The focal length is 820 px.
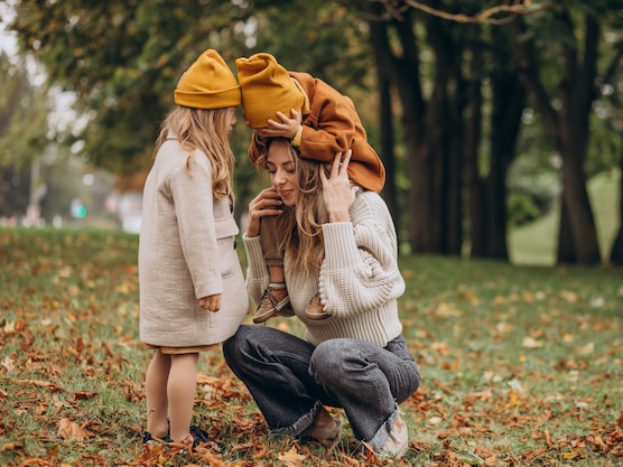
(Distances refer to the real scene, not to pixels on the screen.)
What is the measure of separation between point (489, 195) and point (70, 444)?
48.0 ft

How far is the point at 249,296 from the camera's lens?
4204 mm

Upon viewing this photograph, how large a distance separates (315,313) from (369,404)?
495mm

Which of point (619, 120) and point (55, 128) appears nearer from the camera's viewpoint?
point (55, 128)

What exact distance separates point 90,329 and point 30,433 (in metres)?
2.48

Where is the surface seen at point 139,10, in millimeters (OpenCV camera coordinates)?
(-2363, -3064, 11357)

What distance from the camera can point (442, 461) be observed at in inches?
164

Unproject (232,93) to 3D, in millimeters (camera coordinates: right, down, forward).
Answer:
(-358, -635, 3740)

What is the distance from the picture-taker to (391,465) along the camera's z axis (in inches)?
152

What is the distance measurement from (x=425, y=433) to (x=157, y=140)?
2.23 meters

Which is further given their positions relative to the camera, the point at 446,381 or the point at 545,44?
the point at 545,44

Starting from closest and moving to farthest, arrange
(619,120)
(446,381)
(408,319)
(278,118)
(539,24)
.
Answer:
(278,118), (446,381), (408,319), (539,24), (619,120)

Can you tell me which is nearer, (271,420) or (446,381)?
(271,420)

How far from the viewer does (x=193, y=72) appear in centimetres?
370

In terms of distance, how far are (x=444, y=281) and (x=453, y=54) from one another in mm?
6084

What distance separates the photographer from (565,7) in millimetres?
11285

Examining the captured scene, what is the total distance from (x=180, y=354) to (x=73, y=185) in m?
63.9

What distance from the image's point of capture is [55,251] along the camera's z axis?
1090 cm

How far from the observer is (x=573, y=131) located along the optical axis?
14262 millimetres

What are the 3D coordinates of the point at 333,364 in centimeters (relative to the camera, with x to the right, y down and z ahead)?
(10, 59, 373)

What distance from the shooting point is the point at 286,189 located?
3.94m

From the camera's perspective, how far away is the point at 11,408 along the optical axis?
12.6ft

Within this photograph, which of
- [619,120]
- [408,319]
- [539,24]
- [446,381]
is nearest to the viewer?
[446,381]
